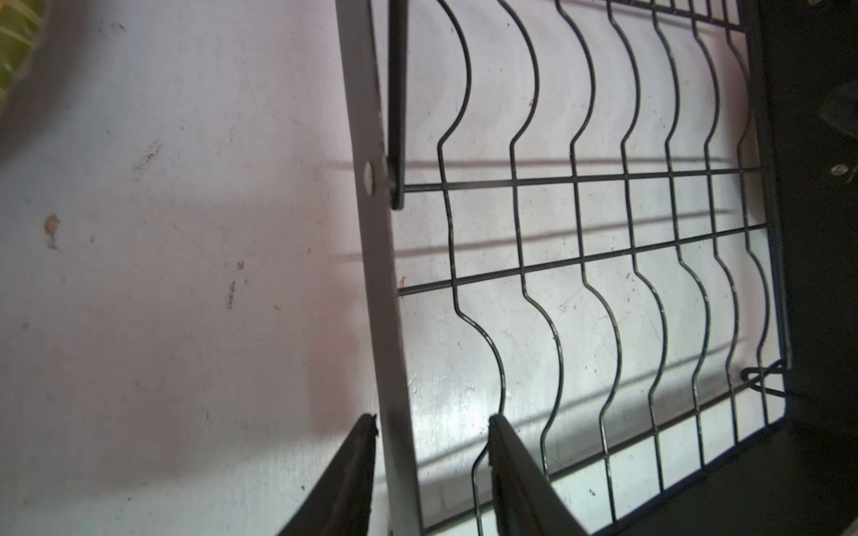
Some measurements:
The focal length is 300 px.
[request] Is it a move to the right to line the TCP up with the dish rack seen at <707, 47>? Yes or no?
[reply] yes
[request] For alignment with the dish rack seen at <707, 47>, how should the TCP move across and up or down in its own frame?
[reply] right: 7.0in; up: 4.6in
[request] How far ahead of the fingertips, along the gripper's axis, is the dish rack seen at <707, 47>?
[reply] around 6.5in
